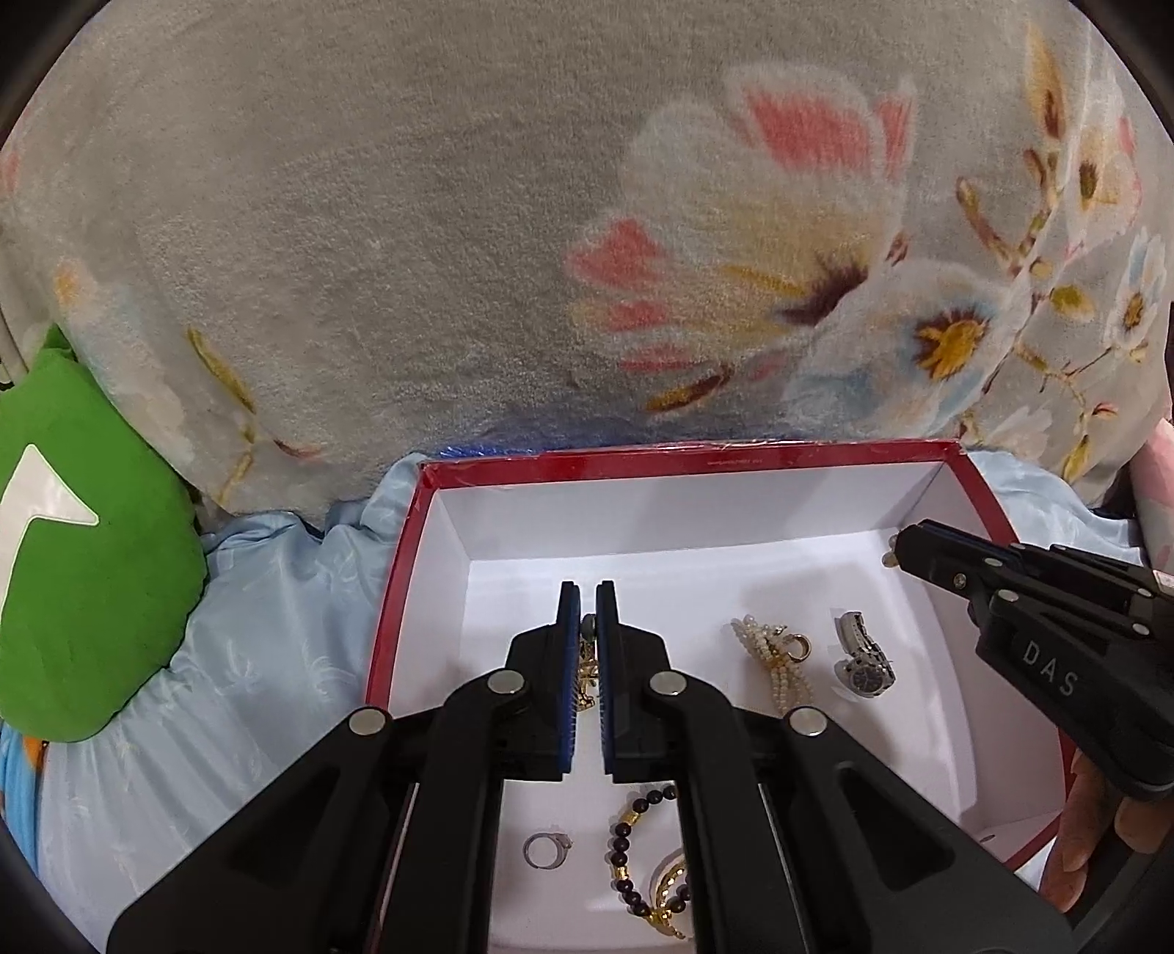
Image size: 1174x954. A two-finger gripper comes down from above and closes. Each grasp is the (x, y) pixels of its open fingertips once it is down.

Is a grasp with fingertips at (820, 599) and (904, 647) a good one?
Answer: No

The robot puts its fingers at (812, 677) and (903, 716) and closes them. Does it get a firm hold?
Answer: No

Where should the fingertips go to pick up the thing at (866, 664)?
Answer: [[832, 598], [884, 716]]

